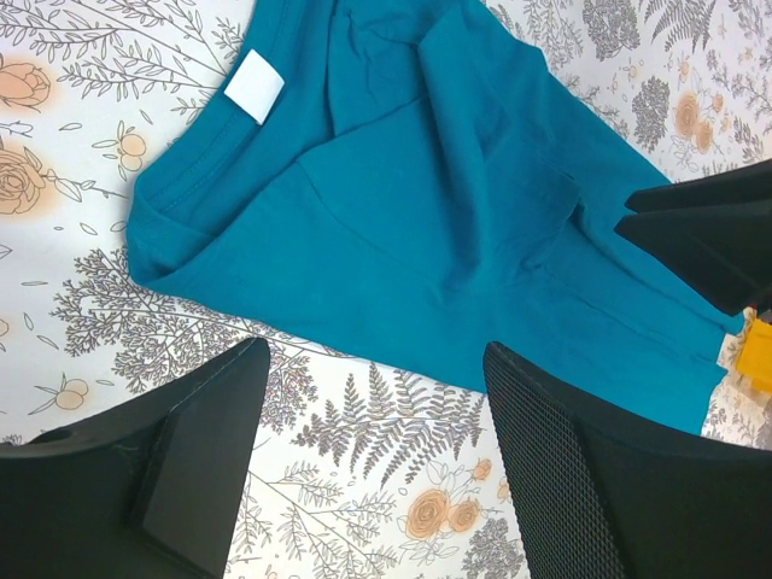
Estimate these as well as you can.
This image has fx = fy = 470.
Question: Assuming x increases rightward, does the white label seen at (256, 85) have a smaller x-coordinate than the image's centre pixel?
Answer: yes

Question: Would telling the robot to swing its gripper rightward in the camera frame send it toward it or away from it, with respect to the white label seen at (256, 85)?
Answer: away from it

